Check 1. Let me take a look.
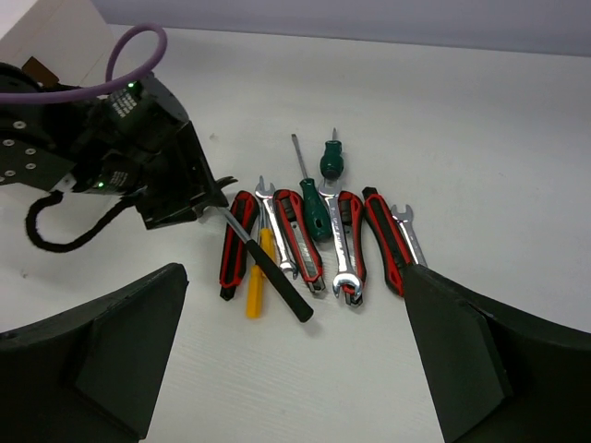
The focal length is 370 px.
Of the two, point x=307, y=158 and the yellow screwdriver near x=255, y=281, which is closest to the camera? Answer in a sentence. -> Weighing point x=307, y=158 against the yellow screwdriver near x=255, y=281 for camera distance, the nearer is the yellow screwdriver near x=255, y=281.
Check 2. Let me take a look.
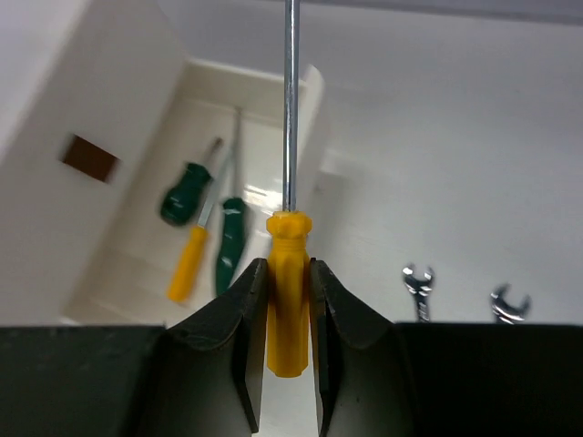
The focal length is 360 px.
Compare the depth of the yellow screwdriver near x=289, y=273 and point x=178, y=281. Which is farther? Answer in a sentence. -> Between the yellow screwdriver near x=289, y=273 and point x=178, y=281, the one lying at greater depth is point x=178, y=281.
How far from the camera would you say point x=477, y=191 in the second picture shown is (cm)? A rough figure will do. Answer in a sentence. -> The estimated depth of point x=477, y=191 in the second picture shown from the camera is 37 centimeters.
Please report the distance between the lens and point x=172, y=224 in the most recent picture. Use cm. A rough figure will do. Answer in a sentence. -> Point x=172, y=224 in the most recent picture has a depth from the camera of 34 centimeters.
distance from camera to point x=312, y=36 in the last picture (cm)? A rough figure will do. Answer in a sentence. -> The estimated depth of point x=312, y=36 in the last picture from the camera is 48 centimeters.
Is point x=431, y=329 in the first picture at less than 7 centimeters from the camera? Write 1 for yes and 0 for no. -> 0
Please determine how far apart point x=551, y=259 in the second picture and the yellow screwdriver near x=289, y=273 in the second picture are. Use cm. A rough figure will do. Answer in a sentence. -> The Euclidean distance from point x=551, y=259 in the second picture to the yellow screwdriver near x=289, y=273 in the second picture measures 32 centimeters.
